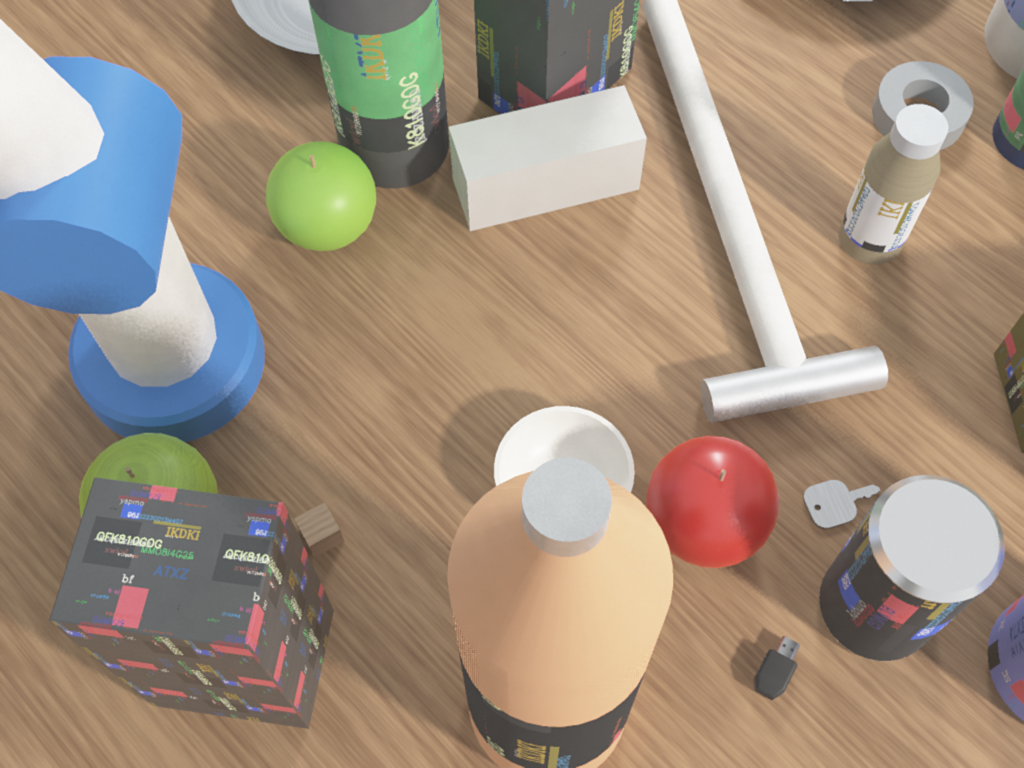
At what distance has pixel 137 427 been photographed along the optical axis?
0.740 m

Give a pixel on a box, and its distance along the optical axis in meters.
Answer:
(197, 601), 0.542 meters

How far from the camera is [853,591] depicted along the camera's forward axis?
650 millimetres

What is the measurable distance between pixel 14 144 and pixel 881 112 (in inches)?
22.50

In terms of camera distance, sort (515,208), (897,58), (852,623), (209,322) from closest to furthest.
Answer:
(852,623) → (209,322) → (515,208) → (897,58)

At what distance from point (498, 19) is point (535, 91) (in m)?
0.054

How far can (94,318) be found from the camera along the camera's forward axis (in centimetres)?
67.5

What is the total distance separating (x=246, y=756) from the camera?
2.237 feet

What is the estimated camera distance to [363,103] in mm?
771

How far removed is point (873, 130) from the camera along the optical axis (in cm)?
86.9

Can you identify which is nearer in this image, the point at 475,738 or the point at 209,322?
the point at 475,738

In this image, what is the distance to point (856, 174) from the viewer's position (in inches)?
33.56

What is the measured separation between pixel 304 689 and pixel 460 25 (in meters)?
0.499

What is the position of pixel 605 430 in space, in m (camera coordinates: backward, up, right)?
(-0.742, -0.028, 0.056)

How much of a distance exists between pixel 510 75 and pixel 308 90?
0.155 m

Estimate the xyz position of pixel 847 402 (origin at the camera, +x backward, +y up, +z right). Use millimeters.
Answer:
(-775, -12, 209)

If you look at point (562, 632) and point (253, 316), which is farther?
point (253, 316)

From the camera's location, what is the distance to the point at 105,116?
1.946 feet
